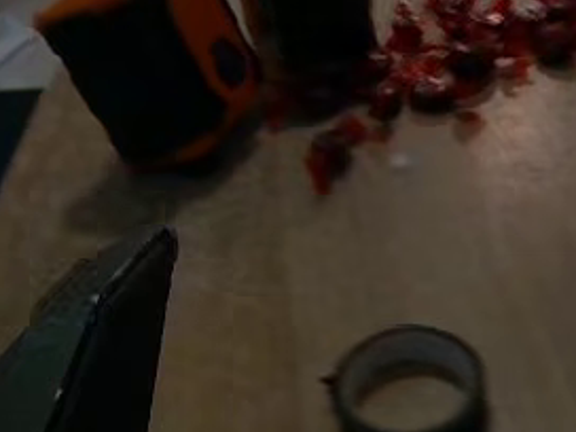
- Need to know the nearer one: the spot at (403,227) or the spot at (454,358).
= spot at (454,358)
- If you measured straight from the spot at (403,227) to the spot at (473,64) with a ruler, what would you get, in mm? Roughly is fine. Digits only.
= 123
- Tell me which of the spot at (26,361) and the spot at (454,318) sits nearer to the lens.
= spot at (26,361)
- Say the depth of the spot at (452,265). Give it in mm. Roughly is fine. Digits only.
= 312
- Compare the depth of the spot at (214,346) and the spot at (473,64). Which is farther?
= spot at (473,64)
